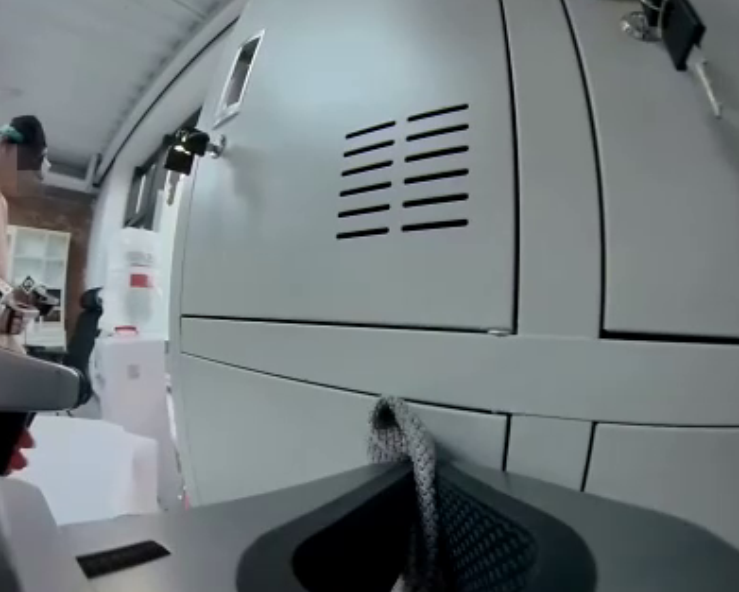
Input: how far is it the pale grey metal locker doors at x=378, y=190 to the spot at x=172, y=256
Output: Approximately 8.9 inches.
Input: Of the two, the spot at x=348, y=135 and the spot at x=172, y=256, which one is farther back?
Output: The spot at x=172, y=256 is more distant.
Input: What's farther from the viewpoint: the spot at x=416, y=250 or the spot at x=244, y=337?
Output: The spot at x=244, y=337 is the more distant one.
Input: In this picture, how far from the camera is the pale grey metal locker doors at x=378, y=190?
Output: Looks like 5.1 inches.
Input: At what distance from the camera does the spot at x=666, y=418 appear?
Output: I'd estimate 2.3 inches.
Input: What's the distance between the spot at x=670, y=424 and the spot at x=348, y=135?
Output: Looks like 7.6 inches.
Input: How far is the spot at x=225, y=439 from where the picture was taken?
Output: Close to 7.5 inches.
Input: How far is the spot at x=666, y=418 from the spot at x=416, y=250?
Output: Best guess: 4.5 inches.
